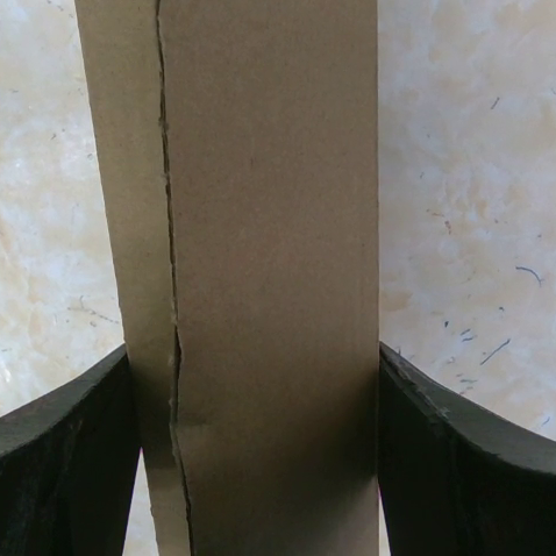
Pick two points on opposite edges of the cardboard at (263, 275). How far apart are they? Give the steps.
True span: about 6.0 cm
Edge pixels: (117, 277), (376, 275)
Apparent span = sqrt((376 - 117)^2 + (277 - 275)^2) = 259 px
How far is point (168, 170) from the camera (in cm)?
9.6
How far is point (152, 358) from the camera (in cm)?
11.3
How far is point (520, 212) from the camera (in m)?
0.297
